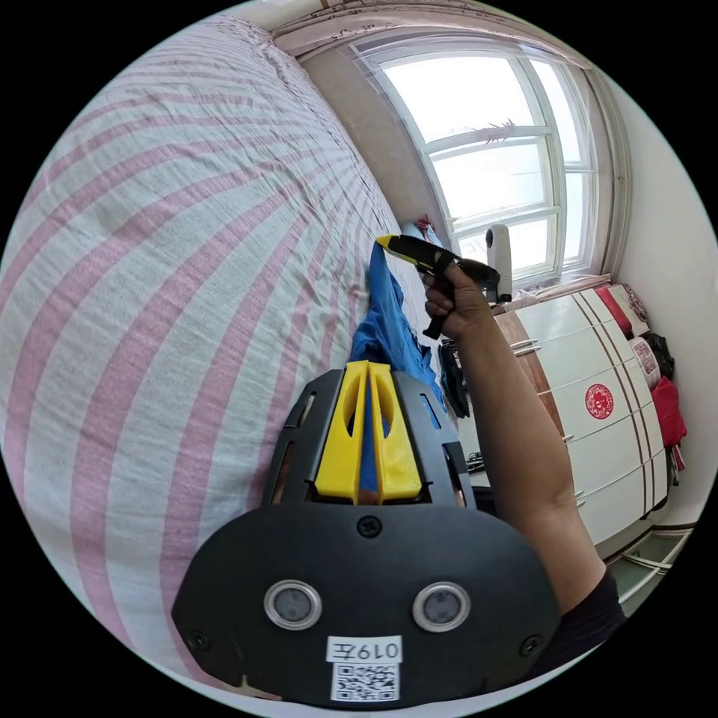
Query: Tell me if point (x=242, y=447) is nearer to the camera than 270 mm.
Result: Yep
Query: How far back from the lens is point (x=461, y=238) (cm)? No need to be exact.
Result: Roughly 283 cm from the viewpoint.
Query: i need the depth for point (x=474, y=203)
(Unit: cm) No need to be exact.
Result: Estimated at 234 cm.
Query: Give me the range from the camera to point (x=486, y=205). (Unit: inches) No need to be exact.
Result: Around 91 in.
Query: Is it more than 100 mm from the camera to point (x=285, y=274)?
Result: Yep
